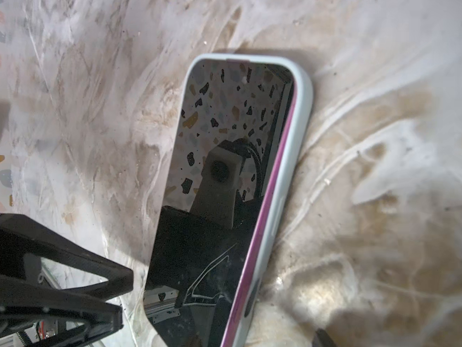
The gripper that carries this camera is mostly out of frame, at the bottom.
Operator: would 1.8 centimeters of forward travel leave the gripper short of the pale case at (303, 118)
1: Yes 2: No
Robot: 1
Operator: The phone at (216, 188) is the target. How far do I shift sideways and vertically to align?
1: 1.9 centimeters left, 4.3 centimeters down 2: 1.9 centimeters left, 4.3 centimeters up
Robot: 2
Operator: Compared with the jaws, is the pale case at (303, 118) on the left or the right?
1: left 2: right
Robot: 2
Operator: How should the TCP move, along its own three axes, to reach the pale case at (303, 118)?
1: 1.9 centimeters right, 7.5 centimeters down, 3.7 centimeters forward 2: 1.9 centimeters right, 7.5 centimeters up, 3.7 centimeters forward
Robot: 2
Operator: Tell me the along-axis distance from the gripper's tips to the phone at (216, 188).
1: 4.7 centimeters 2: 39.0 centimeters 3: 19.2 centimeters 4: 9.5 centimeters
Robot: 1
